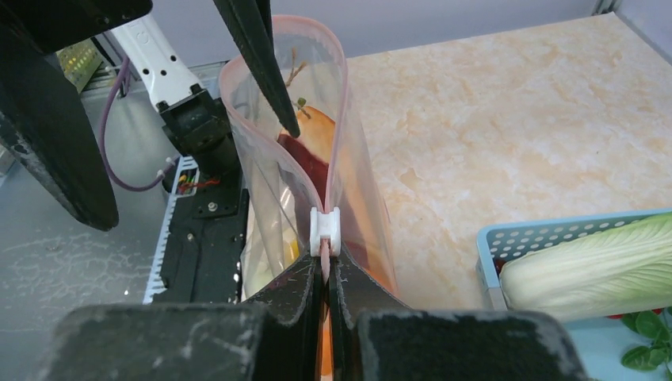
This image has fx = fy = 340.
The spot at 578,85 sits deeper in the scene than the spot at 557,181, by 10 centimeters.
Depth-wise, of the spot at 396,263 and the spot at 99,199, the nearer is the spot at 99,199.
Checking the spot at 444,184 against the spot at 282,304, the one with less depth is the spot at 282,304.
